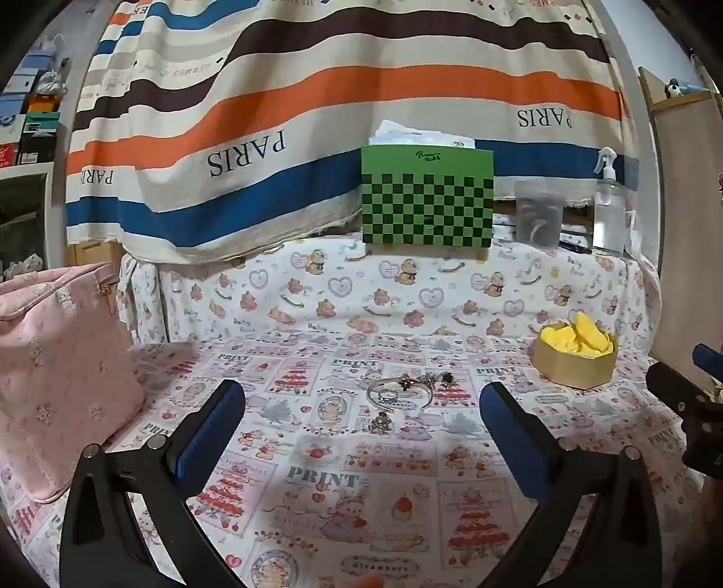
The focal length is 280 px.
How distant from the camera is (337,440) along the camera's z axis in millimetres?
212

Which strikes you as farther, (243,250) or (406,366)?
(243,250)

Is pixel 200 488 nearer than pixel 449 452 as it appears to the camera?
Yes

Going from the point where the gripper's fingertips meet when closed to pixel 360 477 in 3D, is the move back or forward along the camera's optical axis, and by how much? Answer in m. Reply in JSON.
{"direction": "forward", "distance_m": 0.043}

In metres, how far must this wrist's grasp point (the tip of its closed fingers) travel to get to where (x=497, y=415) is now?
0.07

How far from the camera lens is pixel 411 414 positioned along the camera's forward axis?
0.796 ft

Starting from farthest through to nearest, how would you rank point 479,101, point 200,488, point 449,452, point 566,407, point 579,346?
point 479,101, point 579,346, point 566,407, point 449,452, point 200,488

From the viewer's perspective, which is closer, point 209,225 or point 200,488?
point 200,488

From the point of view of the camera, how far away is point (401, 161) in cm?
31.7

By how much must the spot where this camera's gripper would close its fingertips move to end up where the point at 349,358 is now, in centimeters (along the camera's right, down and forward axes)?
(-1.3, 3.6, 21.3)

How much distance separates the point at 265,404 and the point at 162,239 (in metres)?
0.36

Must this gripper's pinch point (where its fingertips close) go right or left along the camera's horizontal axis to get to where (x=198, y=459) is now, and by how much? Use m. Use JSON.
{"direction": "left", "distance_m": 0.048}

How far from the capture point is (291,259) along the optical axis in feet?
1.32

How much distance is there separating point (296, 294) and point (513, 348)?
1.105 ft

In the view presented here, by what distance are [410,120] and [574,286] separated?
384 mm

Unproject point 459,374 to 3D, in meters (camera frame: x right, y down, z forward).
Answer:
(0.118, 0.086, 0.306)

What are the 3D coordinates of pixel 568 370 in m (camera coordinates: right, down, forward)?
(0.243, 0.079, 0.249)

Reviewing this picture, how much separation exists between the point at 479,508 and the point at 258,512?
150mm

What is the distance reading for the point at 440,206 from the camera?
0.33 metres

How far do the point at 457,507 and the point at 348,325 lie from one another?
12.41 inches

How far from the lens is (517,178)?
410mm

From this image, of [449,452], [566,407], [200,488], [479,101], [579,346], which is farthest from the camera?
[479,101]

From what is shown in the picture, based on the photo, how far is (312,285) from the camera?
41.3 cm

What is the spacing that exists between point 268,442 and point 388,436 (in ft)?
0.34

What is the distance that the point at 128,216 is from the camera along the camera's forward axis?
37.0 centimetres

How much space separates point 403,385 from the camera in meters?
0.29

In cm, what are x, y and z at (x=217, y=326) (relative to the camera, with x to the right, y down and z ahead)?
(-26.3, 4.5, 46.2)
